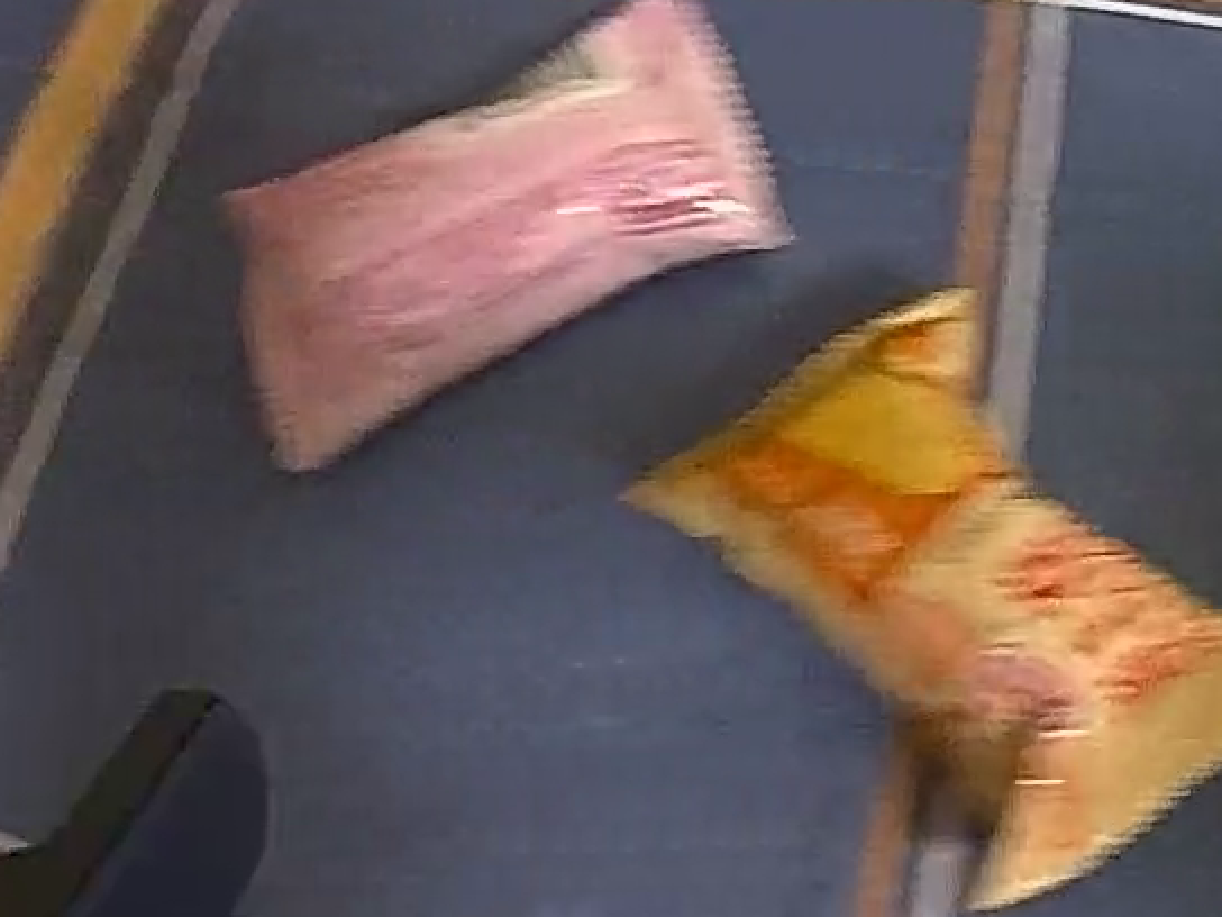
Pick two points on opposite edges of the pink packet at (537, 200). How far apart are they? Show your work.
Actual size ≈ 11.0 cm
Edges: (248, 340), (742, 102)
Apparent size = √((742 − 248)² + (340 − 102)²) = 548 px
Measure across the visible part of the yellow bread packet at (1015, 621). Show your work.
Actual size ≈ 9.5 cm
Edges: (800, 367), (1169, 803)
Apparent size = √((1169 − 800)² + (803 − 367)²) = 571 px
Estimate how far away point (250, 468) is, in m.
0.263
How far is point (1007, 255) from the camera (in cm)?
27.7
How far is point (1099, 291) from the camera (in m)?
0.273
